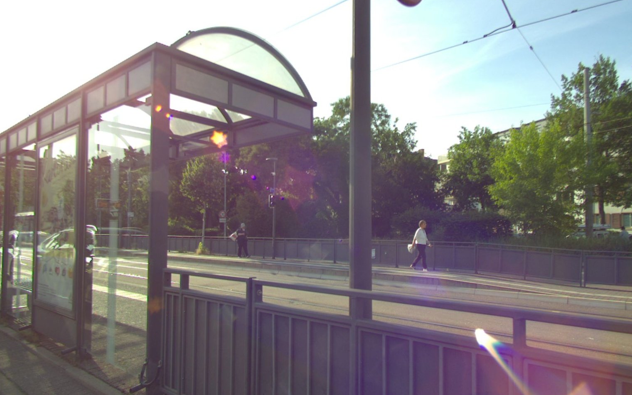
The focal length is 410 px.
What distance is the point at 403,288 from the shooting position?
11.5 metres

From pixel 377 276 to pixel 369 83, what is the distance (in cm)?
1061

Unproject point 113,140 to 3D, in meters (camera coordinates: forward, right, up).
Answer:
(3.54, -1.73, 0.48)

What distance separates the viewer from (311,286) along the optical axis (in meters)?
11.6

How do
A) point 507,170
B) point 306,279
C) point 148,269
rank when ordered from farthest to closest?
point 507,170 > point 148,269 > point 306,279

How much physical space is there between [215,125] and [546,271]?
10.7 meters

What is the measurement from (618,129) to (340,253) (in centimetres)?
3427

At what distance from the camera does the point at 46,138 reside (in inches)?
194

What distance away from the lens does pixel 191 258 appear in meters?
19.6

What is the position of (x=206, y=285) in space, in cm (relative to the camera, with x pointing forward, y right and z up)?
(1172, -314, -247)

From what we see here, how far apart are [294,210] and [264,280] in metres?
21.4

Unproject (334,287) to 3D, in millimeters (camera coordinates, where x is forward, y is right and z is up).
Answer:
(11713, 510, -2488)

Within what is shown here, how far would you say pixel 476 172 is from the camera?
2938 cm

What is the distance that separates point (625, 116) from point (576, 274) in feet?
98.3

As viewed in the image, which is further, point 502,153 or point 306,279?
point 502,153

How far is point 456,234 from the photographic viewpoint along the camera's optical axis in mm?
23711

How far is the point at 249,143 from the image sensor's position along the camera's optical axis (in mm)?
5078

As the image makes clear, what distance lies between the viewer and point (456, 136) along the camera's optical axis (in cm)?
3298

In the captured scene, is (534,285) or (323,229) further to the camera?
(323,229)

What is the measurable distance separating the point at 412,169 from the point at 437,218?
24.3 feet

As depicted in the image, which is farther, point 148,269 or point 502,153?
point 502,153

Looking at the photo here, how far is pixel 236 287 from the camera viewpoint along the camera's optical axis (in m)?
11.4

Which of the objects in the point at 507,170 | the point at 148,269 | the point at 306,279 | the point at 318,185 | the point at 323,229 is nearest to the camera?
the point at 306,279
